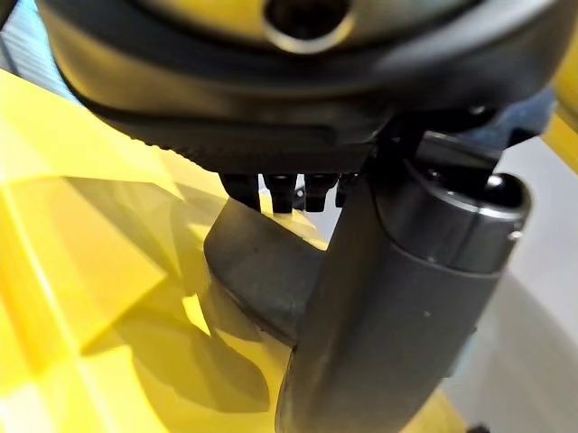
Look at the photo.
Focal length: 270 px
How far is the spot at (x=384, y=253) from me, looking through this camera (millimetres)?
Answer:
54
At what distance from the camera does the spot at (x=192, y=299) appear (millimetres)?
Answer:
99
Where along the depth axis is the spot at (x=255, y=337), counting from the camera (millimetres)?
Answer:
108
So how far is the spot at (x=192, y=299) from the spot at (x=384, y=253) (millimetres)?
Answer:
75
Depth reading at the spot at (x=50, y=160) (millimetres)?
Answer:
99
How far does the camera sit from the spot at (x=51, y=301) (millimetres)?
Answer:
67
